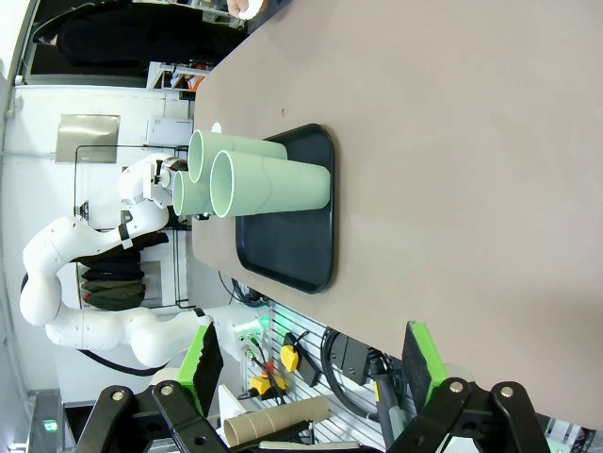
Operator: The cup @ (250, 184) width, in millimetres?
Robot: 71 mm.
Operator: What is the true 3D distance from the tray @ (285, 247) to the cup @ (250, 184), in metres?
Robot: 0.223 m.
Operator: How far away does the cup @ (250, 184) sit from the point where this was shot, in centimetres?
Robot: 40.8 cm.
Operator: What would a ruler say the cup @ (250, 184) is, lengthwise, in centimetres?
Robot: 17.0 cm.
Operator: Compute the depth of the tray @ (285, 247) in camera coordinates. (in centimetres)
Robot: 61.2 cm.
